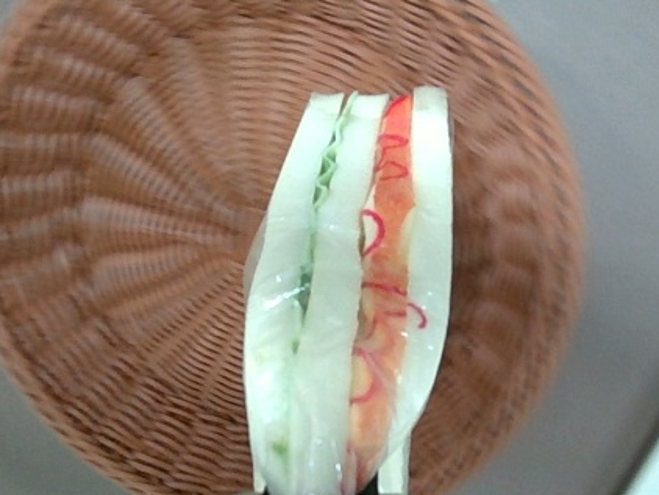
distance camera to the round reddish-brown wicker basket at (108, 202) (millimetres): 333
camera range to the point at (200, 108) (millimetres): 313
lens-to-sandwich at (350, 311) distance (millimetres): 161
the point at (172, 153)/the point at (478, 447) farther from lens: point at (172, 153)
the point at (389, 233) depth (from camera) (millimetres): 174
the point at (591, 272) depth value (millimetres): 301
